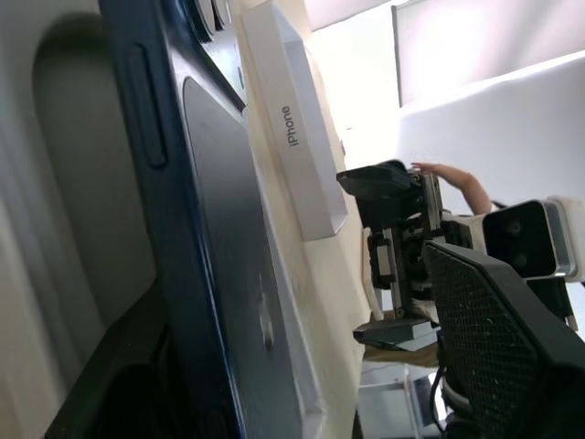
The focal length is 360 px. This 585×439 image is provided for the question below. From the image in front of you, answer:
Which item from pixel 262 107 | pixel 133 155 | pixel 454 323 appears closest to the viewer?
pixel 133 155

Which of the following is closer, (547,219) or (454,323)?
(454,323)

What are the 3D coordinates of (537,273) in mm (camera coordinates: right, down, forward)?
(127, 27, 186)

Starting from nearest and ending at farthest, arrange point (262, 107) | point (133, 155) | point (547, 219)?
point (133, 155) < point (547, 219) < point (262, 107)

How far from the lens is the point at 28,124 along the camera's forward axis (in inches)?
2.91

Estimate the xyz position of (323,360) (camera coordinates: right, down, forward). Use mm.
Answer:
(25, 116, 300)

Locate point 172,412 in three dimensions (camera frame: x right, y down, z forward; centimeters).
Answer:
(-2.1, 3.3, 6.1)

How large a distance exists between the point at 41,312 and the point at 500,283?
0.300 ft

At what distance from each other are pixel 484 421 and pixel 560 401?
2.2cm

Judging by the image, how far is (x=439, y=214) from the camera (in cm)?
22.4

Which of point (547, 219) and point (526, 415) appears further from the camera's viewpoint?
point (547, 219)

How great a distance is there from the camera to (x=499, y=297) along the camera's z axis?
67mm

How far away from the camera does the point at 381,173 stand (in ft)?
0.689

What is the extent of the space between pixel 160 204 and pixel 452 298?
7.1 centimetres

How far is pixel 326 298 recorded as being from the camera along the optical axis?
1.195 ft

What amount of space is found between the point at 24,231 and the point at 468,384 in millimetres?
100

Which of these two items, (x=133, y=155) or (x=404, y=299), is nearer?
(x=133, y=155)

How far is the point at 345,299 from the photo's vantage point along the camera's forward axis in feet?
1.409

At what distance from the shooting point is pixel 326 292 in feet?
1.214

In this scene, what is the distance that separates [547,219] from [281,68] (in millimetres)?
233

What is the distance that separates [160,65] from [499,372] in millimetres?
81

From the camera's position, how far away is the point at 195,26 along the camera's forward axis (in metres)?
0.072

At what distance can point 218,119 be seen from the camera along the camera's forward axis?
84 mm
